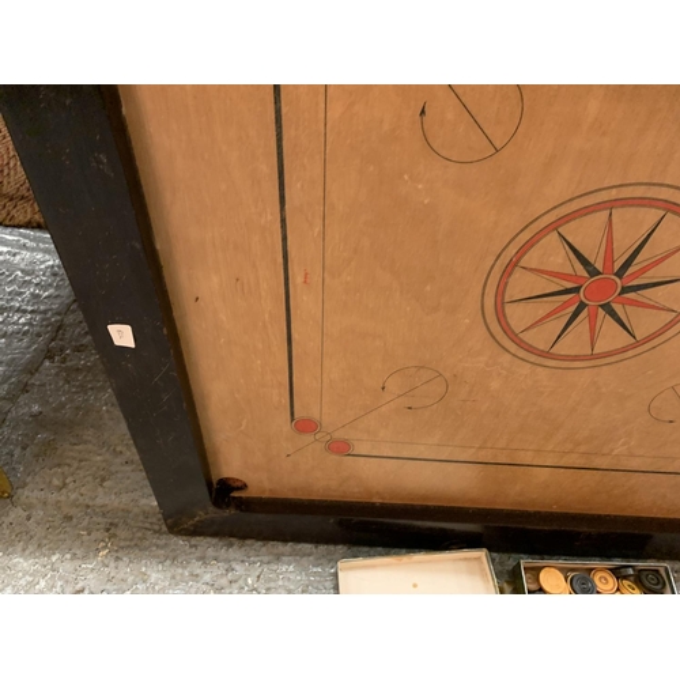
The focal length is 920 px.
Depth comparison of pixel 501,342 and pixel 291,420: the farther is pixel 291,420.
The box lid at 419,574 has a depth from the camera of 888 millimeters.
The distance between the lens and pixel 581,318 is 640 millimeters.
